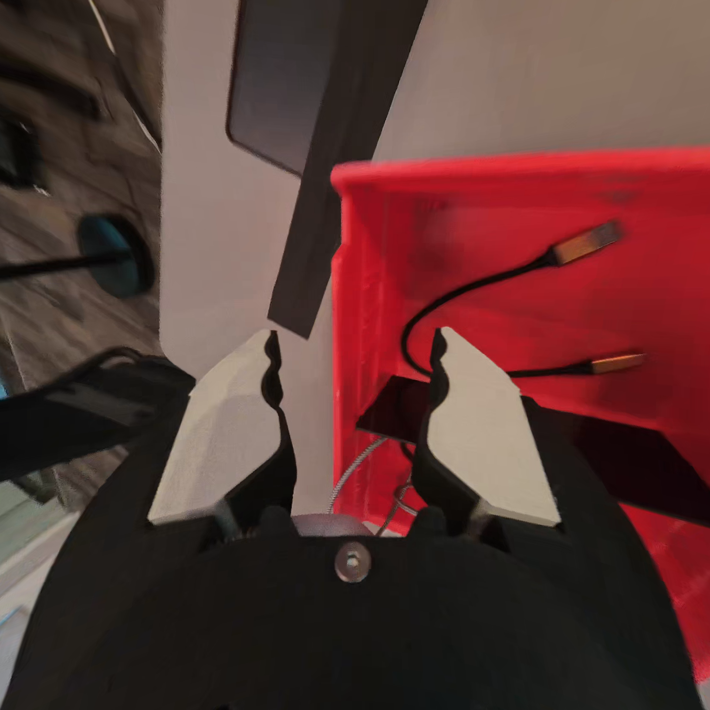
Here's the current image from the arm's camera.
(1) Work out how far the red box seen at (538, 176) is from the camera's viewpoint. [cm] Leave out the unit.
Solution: 10.5
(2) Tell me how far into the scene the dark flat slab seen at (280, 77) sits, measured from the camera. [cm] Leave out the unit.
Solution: 20.4
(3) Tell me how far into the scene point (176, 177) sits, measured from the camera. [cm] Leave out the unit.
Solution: 26.9
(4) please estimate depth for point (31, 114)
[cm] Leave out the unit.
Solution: 124.6
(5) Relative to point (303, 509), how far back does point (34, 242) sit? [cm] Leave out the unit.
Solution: 118.9
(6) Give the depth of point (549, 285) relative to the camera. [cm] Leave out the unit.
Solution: 19.4
